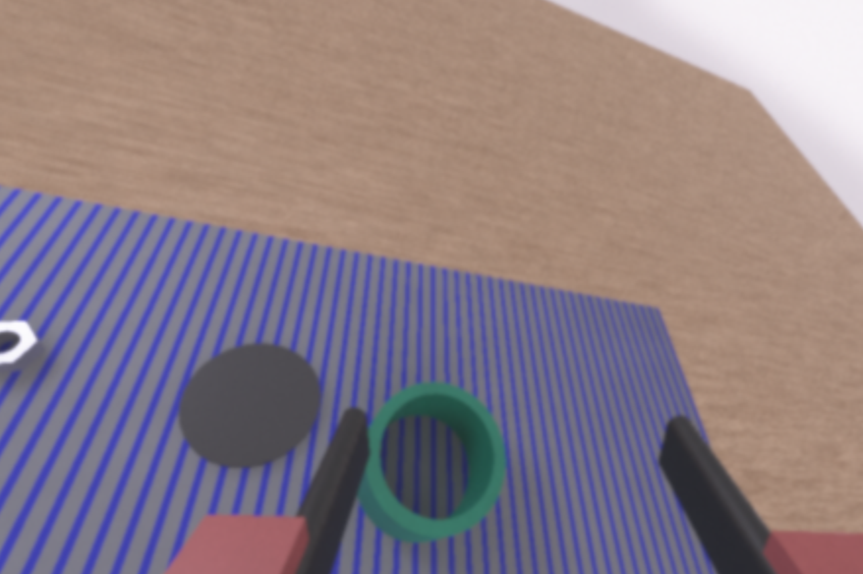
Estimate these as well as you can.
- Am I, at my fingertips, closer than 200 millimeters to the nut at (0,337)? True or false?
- false
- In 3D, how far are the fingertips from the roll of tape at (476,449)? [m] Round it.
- I estimate 0.22 meters.
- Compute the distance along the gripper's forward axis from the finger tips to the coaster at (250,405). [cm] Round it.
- 14 centimeters or so.
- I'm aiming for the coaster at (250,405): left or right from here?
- Left, I think.
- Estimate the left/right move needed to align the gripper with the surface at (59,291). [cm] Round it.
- Roughly 29 centimeters left.
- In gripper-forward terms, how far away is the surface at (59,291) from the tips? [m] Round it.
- Roughly 0.17 meters.
